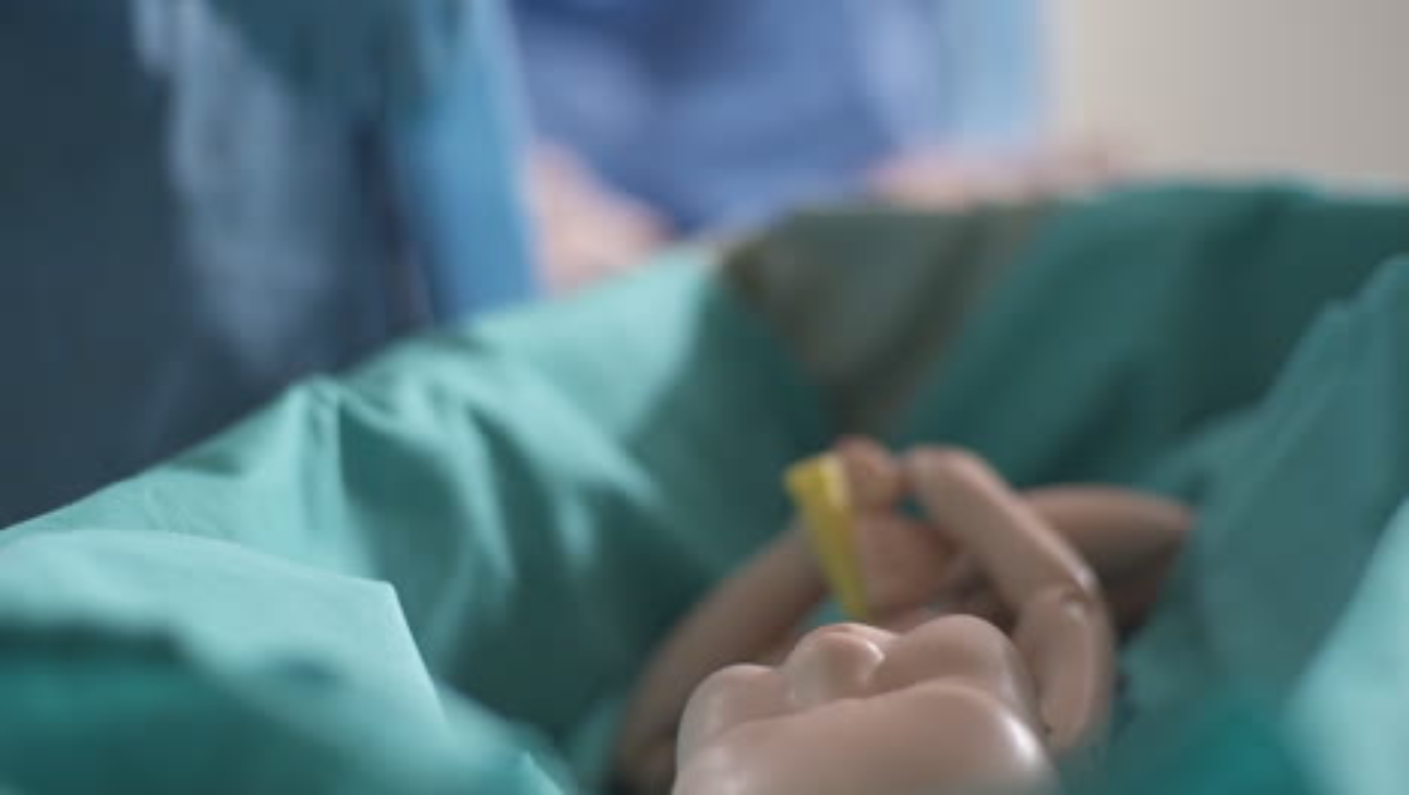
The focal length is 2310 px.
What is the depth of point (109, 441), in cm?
72.5
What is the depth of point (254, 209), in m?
0.76
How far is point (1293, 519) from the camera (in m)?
0.62
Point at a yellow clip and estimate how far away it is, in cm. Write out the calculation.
Pixel: (829, 528)
Opposite edges: (811, 459), (859, 618)
Apparent size = √((859 - 811)² + (618 - 459)²) = 166 px
True size ≈ 4.8 cm
Distance from the camera = focal length · true size / apparent size = 2310 · 4.8 / 166 = 66.8 cm
